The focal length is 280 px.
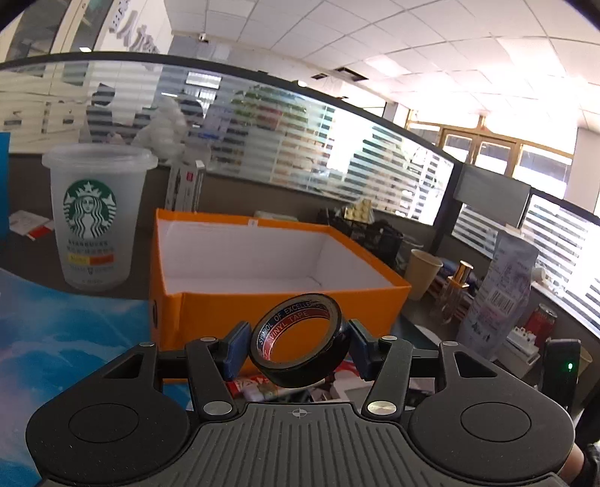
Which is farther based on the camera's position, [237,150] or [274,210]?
[274,210]

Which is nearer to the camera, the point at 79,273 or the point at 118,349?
the point at 118,349

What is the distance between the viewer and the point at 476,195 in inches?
25.83

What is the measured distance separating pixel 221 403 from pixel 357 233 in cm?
52.9

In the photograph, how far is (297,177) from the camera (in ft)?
1.908

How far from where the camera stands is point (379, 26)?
7.272ft

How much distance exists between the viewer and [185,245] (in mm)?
366

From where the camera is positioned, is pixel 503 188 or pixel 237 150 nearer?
pixel 237 150

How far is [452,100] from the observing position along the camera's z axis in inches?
141.68

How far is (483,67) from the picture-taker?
6.934ft

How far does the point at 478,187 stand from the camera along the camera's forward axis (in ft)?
2.132

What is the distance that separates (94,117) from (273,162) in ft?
1.286

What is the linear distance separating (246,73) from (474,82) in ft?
12.384

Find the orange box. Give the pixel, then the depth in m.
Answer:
(206,315), 0.206 m

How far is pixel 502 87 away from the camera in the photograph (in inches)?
91.43

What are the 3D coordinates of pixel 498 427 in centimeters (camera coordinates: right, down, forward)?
(4.6, 3.9, 4.3)

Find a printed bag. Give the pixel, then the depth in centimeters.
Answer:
(498,292), 37.4 centimeters

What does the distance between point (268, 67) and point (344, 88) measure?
159.2 cm

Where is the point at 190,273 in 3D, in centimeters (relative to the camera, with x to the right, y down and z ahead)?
(-16.3, 2.2, 39.2)
